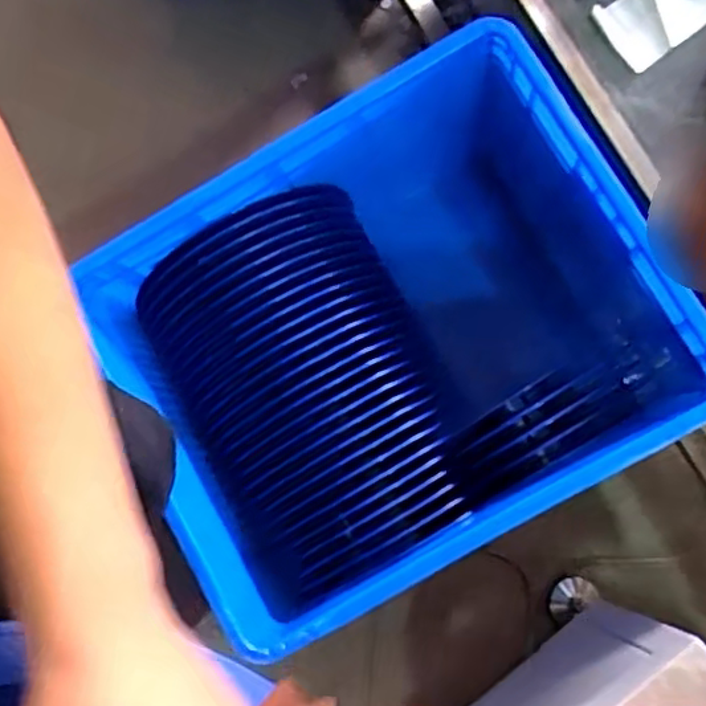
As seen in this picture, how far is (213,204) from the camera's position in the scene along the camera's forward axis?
0.888 meters

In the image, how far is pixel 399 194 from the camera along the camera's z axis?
1.144 metres

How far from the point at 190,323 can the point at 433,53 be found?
42.5 centimetres

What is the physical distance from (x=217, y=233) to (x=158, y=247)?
7.2cm

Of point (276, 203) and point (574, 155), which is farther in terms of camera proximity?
point (276, 203)

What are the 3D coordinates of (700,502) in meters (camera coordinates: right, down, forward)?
(0.514, 0.222, 1.162)

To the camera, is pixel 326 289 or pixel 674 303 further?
pixel 326 289

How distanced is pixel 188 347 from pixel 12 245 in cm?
67.9

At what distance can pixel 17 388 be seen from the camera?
0.294 m

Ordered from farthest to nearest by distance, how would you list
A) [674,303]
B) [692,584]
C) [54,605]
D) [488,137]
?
[692,584] > [488,137] > [674,303] > [54,605]

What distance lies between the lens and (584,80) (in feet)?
2.940

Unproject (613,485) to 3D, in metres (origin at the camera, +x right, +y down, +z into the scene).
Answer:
(0.397, 0.202, 1.192)

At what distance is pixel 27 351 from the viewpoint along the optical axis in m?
0.299

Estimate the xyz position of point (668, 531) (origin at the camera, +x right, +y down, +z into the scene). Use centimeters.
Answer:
(47.6, 27.0, 118.5)

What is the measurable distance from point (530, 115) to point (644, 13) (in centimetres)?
17.1

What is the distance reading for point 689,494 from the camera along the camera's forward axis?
45.95 inches

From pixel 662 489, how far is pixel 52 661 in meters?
1.073

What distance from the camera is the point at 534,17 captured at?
924 mm

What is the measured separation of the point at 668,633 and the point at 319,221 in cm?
60.6

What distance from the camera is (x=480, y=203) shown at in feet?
3.715

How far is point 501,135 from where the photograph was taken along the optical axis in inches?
38.79

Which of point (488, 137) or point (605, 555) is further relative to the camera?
point (605, 555)

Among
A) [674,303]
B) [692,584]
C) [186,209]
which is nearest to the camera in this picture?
[674,303]
